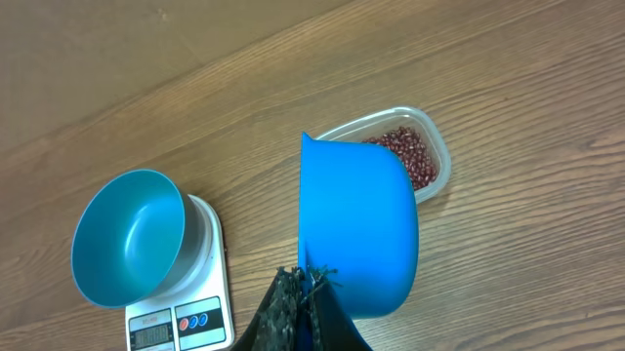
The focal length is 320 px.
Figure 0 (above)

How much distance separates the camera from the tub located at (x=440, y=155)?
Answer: 13.5 in
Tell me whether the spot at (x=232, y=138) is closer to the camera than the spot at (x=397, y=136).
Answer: No
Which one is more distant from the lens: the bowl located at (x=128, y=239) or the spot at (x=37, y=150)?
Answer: The spot at (x=37, y=150)
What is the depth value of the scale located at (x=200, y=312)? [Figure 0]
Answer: 16.1 in
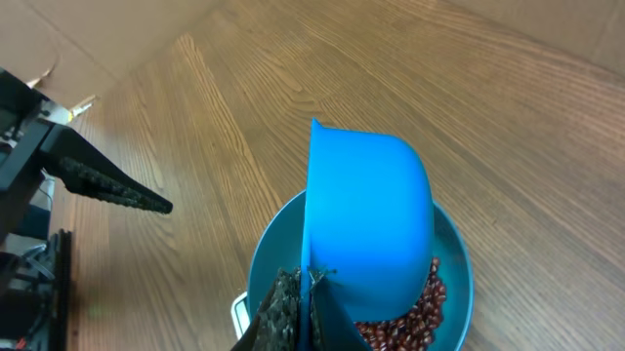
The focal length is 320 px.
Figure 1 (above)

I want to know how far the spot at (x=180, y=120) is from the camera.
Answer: 24.3 in
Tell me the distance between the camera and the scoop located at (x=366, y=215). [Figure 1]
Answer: 3.7 in
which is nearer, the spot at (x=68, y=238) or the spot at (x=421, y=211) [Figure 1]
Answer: The spot at (x=421, y=211)
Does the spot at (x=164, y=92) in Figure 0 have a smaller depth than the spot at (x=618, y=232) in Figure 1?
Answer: No
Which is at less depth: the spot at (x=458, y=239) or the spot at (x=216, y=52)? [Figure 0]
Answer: The spot at (x=458, y=239)
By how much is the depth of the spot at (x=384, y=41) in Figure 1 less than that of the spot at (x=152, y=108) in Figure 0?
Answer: 4.2 in
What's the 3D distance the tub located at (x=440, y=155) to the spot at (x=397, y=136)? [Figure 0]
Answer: 2.6 in
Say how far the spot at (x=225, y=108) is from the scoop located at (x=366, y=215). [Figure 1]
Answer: 20.7 in
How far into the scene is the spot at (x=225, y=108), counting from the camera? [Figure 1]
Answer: 22.7 in
